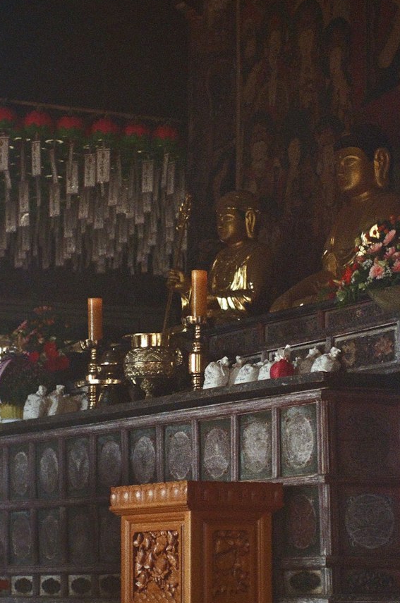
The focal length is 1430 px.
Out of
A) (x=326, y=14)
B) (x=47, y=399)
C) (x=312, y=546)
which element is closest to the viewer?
(x=312, y=546)

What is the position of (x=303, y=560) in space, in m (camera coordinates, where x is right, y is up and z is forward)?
(0.40, -0.99, 5.45)

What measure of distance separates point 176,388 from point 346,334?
1.34 m

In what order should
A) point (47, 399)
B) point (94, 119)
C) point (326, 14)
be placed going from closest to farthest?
point (47, 399) < point (326, 14) < point (94, 119)

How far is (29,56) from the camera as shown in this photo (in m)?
11.0

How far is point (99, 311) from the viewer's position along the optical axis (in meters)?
7.52

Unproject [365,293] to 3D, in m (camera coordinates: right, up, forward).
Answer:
(0.74, 0.04, 6.45)

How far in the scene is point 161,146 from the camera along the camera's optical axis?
1012cm

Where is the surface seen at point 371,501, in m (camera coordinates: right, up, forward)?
(0.66, -0.77, 5.52)

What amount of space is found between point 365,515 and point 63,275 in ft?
21.3

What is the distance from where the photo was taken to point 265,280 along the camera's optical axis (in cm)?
875

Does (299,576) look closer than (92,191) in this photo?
Yes

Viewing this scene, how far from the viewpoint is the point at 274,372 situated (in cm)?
611

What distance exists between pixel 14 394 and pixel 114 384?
75cm

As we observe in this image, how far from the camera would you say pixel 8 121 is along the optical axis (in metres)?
9.90

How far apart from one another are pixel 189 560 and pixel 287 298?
2.83 m

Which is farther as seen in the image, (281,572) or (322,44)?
(322,44)

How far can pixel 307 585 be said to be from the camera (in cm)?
545

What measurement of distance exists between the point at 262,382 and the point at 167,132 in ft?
15.5

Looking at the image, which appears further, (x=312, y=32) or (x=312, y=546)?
(x=312, y=32)

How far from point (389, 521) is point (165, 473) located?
1198mm

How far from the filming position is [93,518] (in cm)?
670

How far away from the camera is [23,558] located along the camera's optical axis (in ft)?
23.6
